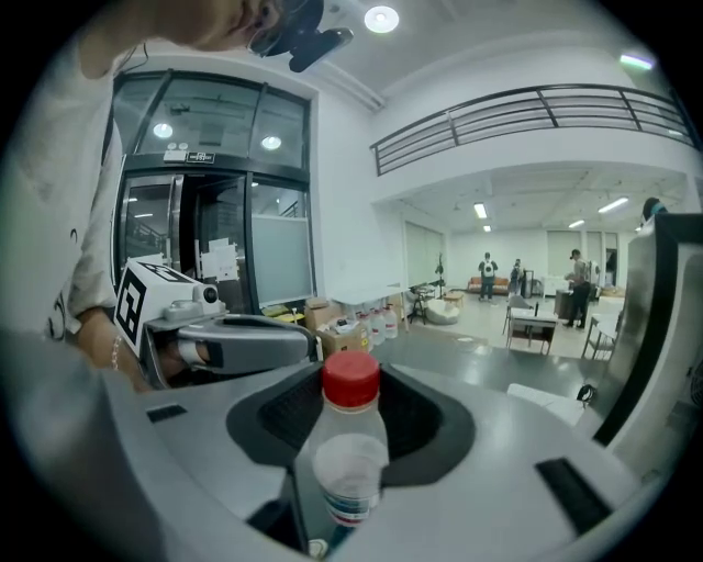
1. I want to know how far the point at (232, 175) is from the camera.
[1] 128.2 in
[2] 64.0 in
2
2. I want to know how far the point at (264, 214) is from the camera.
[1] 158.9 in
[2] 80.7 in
2
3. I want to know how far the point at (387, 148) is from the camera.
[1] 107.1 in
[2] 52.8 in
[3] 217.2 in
1
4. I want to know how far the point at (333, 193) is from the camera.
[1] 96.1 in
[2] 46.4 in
1
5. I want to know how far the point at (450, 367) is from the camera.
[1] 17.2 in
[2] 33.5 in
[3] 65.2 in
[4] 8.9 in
3
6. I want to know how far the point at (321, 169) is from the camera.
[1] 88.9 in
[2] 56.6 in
1
